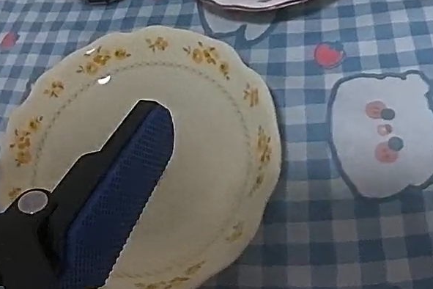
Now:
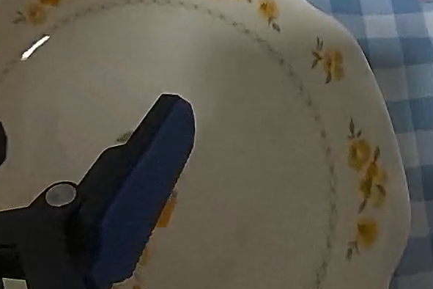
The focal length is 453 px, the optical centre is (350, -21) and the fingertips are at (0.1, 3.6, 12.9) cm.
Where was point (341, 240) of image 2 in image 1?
[248, 188]
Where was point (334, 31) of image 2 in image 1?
[255, 79]
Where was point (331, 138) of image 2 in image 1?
[250, 136]
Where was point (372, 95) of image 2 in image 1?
[270, 114]
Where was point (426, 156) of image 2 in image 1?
[310, 155]
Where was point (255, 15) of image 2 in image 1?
[217, 71]
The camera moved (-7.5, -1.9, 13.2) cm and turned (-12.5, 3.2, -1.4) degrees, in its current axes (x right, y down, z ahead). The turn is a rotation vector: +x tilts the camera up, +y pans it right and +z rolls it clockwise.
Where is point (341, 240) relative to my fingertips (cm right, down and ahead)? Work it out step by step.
Same point in image 1: (248, 188)
Lens distortion: significant, but it mostly cancels in the depth
Without the rotation = (248, 188) rotated by (12.5, -3.2, 1.4) degrees = (226, 77)
Shift in y = 77 - 240 = -163 px
Pixels from centre = 77 - (-21) = 98 px
Depth = (focal length · move down - pixels from centre · move ahead) / shift = (453 · (-1.9) - 98 · 13.2) / (-163) = (-860.7 - 1293.6) / (-163) = -2154.3 / (-163) = 13.2 cm
Right of the camera ≈ -0.3 cm
Down from the camera ≈ 8.6 cm
Offset = (right, down, depth) - fingertips = (-0.3, 8.6, 13.2) - (0.1, 3.6, 12.9) = (-0.4, 5.0, 0.3) cm
Between the fingers? no
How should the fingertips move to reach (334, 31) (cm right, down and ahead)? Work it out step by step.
Same point in image 1: (255, 79)
Lens distortion: small
Without the rotation = (255, 79) rotated by (12.5, -3.2, 1.4) degrees = (229, -23)
Shift in x = 229 - 334 = -105 px
Pixels from centre = 229 - 350 = -121 px
Depth = (focal length · move right - pixels from centre · move ahead) / shift = (453 · (-7.5) - (-121) · 13.2) / (-105) = (-3397.5 - (-1597.2)) / (-105) = -1800.3 / (-105) = 17.1 cm
Right of the camera = (x - centre x) · depth / focal length = (334 - 350) · 17.1 / 453 = -0.6 cm
Down from the camera = (y - centre y) · depth / focal length = (31 - (-21)) · 17.1 / 453 = 2.0 cm
Offset = (right, down, depth) - fingertips = (-0.6, 2.0, 17.1) - (0.1, 3.6, 12.9) = (-0.7, -1.6, 4.2) cm
Between the fingers? no
